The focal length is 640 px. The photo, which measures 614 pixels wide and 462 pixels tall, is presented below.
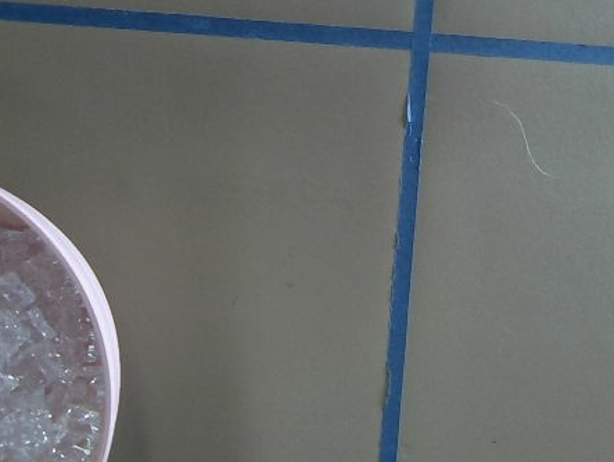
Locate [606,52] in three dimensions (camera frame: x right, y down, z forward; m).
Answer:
(0.164, -0.098, 0.349)

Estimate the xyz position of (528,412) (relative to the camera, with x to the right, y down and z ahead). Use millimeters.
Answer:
(126, 103, 366)

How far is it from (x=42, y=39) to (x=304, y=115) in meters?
0.148

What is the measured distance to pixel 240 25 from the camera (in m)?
0.347

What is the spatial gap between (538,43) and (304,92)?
131 mm

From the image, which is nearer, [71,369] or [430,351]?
[71,369]

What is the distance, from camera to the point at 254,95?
35.0 cm

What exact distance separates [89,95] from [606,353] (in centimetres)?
32.2

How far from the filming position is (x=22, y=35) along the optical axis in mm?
347

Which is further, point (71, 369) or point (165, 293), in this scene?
point (165, 293)

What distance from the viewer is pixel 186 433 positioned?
366 millimetres

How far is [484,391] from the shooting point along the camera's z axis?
0.365m

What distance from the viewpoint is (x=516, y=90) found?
35.0cm

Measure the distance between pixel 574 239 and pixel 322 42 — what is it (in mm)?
178

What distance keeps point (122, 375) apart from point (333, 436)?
0.407 feet

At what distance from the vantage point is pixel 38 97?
350mm

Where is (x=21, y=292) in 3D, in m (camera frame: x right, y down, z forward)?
(-0.143, 0.031, 0.323)

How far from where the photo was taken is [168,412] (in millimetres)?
365

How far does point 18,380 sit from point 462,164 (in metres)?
0.256

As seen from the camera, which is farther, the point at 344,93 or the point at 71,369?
the point at 344,93

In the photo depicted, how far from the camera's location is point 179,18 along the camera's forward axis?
0.346m
